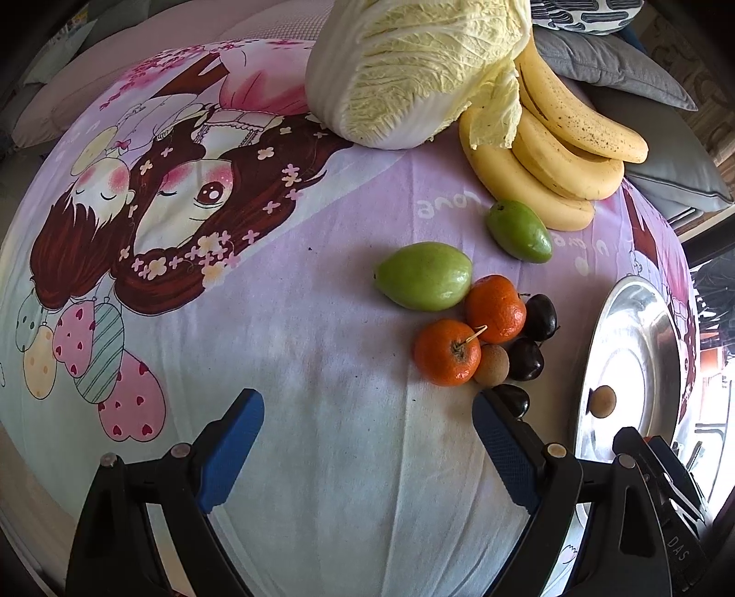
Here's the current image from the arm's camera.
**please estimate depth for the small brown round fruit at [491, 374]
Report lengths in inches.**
Close to 5.9 inches.

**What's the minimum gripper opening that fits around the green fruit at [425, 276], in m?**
Looks like 0.037 meters.

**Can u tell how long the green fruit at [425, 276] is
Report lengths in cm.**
around 5.4 centimeters

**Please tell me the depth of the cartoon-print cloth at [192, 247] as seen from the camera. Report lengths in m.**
It's about 0.157 meters away.

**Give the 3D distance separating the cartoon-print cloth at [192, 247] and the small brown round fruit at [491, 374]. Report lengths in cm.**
Estimated: 20.4 centimeters.

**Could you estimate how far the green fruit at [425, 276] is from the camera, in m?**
Estimated at 0.142 meters.

